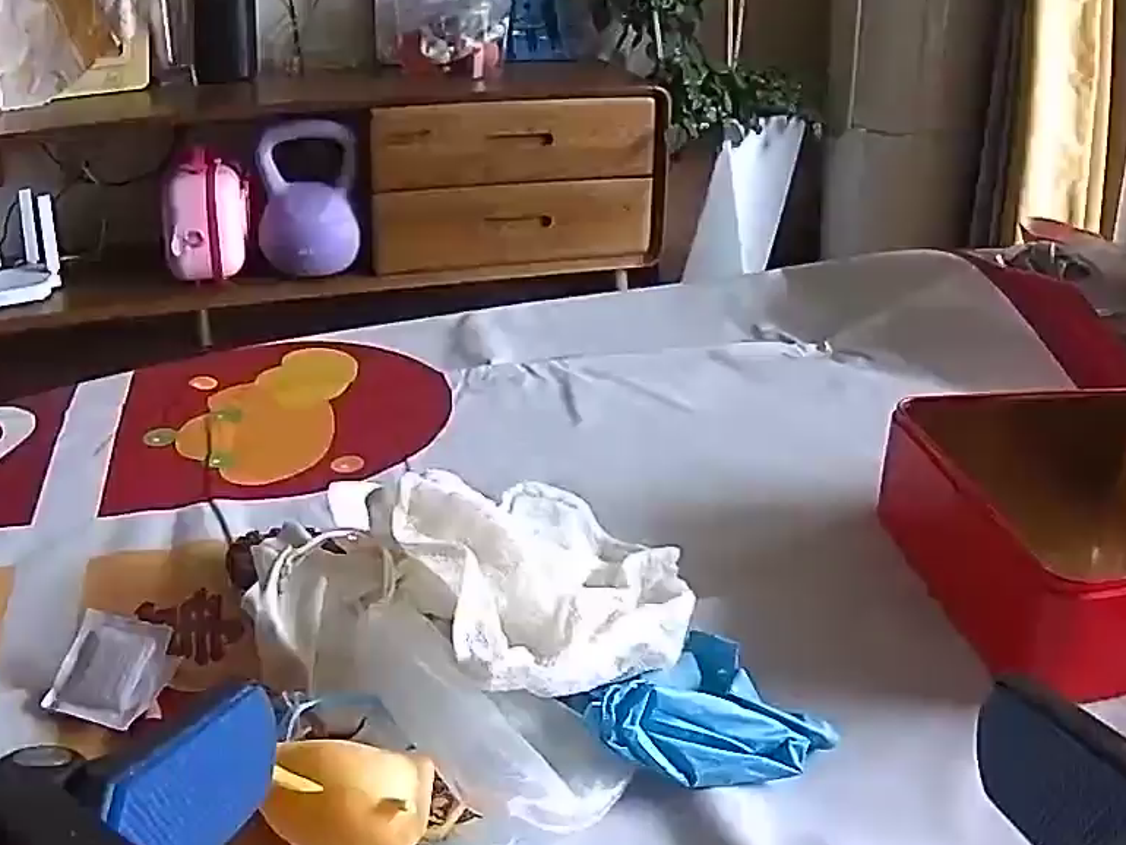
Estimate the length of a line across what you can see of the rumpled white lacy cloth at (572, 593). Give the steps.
Real size ≈ 12.8 cm
Endpoints: (392, 571), (694, 609)
Size in pixels = √((694 - 392)² + (609 - 571)²) = 304 px
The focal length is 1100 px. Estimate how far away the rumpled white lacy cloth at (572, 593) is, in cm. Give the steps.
Distance from the camera = focal length · real size / size in pixels = 1100 · 12.8 / 304 = 46.3 cm
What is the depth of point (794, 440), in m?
0.665
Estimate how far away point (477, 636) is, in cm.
40.1
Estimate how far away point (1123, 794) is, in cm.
9.8
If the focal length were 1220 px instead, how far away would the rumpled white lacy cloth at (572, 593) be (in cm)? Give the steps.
Distance from the camera = focal length · real size / size in pixels = 1220 · 12.8 / 304 = 51.4 cm
